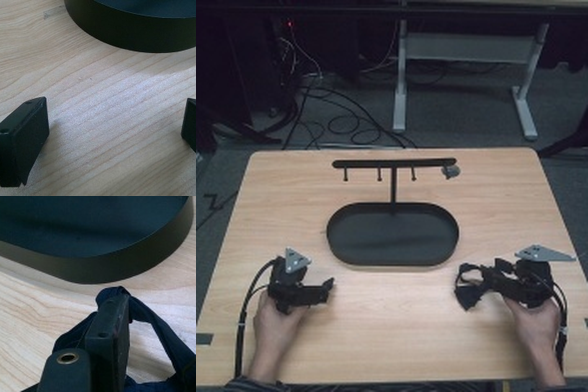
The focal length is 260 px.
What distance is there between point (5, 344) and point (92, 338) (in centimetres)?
14.2

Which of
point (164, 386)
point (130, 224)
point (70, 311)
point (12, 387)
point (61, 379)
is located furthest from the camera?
point (130, 224)

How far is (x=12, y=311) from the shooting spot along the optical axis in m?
0.219

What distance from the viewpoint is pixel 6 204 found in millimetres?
329

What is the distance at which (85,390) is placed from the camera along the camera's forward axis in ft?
0.194

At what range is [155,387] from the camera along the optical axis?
0.117 metres

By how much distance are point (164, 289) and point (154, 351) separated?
1.89 inches

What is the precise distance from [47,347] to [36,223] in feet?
0.489

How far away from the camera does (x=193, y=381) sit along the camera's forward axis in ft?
0.323

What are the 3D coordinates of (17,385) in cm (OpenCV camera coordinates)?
(-5.0, 5.9, 17.5)

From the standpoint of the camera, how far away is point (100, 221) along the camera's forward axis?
25.2 centimetres

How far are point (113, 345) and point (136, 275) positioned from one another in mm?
128

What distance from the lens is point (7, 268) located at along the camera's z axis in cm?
25.6

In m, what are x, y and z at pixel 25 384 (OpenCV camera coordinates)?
(-0.045, 0.058, 0.174)

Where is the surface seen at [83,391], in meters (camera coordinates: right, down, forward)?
(-0.003, 0.022, 0.059)

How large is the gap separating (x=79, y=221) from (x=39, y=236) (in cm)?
4.1

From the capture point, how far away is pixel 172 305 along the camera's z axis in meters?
0.170

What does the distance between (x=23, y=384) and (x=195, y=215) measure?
7.45 inches

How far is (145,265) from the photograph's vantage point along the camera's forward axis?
0.192 m

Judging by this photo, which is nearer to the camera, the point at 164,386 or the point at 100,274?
the point at 164,386

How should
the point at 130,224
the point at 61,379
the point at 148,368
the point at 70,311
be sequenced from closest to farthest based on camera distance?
the point at 61,379
the point at 148,368
the point at 70,311
the point at 130,224

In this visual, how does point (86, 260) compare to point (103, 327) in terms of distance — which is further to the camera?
point (86, 260)

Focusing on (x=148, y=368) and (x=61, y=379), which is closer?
(x=61, y=379)
